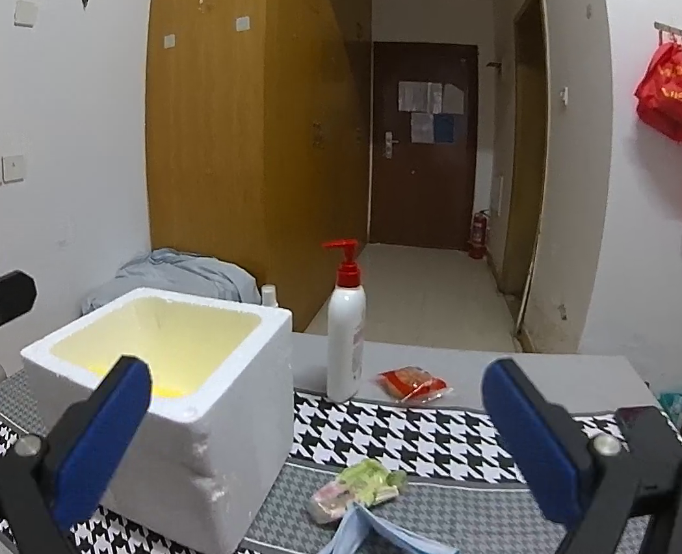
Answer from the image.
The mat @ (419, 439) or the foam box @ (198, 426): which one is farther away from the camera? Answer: The mat
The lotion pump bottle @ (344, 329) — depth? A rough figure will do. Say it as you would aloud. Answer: Forty-five centimetres
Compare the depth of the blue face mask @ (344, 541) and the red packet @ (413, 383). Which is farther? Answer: The red packet
